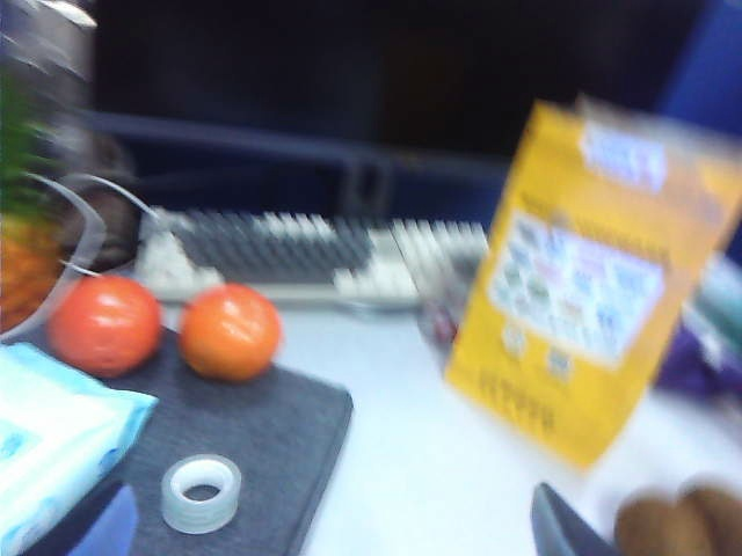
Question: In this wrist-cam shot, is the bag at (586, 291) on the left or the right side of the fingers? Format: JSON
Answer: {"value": "right"}

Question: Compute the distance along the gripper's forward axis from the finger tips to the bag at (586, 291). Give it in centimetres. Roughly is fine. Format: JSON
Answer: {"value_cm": 28}

